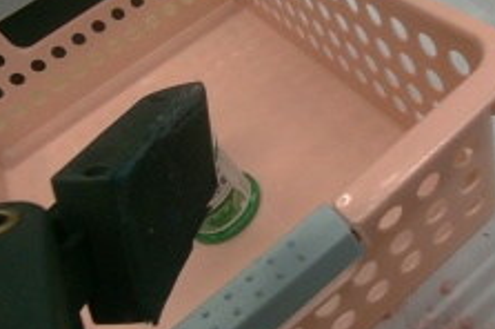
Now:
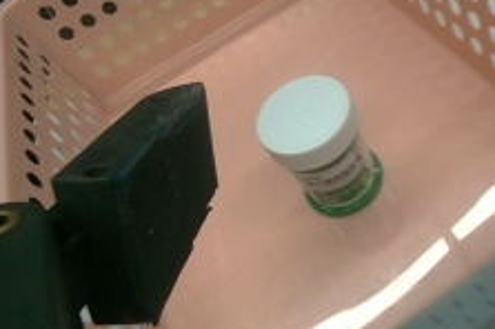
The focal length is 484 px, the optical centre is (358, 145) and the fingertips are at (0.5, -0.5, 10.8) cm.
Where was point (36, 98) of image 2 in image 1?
out of view
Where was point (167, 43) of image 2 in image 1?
[64, 92]
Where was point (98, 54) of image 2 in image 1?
out of view
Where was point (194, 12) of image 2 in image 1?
[90, 59]
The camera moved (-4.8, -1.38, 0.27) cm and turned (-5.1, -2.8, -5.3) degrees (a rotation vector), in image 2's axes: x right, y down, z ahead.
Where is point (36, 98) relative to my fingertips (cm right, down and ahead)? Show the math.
Same point in image 1: out of view, so can't triangulate
Depth ≈ 24.2 cm
Right of the camera ≈ -16.3 cm
Down from the camera ≈ -2.4 cm
From the fingertips = (right, down, depth) − fingertips = (-16.3, -2.4, 24.2) − (0.5, -0.5, 10.8) = (-16.8, -1.9, 13.4) cm
If I closed now, would that point be between the fingertips? no
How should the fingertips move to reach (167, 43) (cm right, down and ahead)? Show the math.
Same point in image 1: (64, 92)
Lens distortion: small
Corrected for the turn = (64, 92) rotated by (5.1, 2.8, 5.3) degrees = (99, 24)
Shift in x = 99 − 167 = -68 px
Pixels from centre = 99 − 358 = -259 px
Depth = (focal length × move right − pixels from centre × move ahead) ÷ shift = (484 × (-4.8) − (-259) × 0.27) ÷ (-68) = (-2323.2 − (-69.93)) ÷ (-68) = -2253.27 ÷ (-68) = 33.1 cm
Right of the camera = (x − centre x) × depth ÷ focal length = (167 − 358) × 33.1 ÷ 484 = -13.1 cm
Down from the camera = (y − centre y) × depth ÷ focal length = (43 − 145) × 33.1 ÷ 484 = -7.0 cm
From the fingertips = (right, down, depth) − fingertips = (-13.1, -7.0, 33.1) − (0.5, -0.5, 10.8) = (-13.6, -6.5, 22.3) cm
If I closed now, would that point be between the fingertips? no
